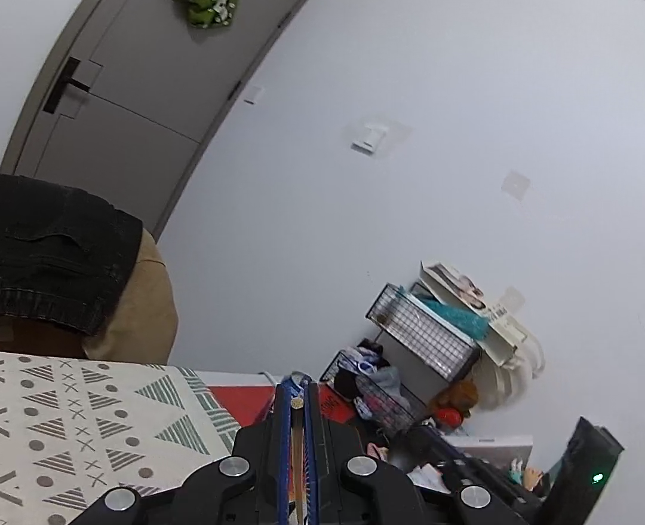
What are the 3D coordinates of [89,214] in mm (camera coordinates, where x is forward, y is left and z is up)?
(512, 377, 88)

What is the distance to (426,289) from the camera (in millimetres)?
852

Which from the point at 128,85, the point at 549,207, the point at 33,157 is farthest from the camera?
the point at 128,85

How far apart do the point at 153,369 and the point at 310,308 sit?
656 millimetres

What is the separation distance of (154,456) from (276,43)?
5.874 ft

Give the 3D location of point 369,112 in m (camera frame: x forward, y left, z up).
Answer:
(1.172, -0.164, 0.511)

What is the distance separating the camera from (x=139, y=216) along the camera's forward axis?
162.0cm

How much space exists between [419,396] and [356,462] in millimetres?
871

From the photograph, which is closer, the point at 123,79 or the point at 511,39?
the point at 511,39

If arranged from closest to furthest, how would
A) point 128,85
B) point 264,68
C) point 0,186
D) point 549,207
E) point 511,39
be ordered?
1. point 0,186
2. point 549,207
3. point 511,39
4. point 128,85
5. point 264,68

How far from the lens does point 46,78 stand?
981mm

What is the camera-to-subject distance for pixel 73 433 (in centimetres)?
31.3

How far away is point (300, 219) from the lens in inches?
48.66

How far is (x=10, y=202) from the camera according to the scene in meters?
0.398

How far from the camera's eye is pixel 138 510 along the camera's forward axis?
54 mm

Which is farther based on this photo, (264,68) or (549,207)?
(264,68)

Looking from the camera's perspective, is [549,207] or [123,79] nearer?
[549,207]

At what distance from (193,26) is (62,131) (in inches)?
27.87

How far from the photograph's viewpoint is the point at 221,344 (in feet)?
4.350

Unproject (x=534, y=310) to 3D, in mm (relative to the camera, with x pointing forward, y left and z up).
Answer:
(766, -508, -100)

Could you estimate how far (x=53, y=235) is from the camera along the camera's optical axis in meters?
0.440

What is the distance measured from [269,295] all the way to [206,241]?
450mm

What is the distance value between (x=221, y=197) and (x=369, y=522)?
1.552m
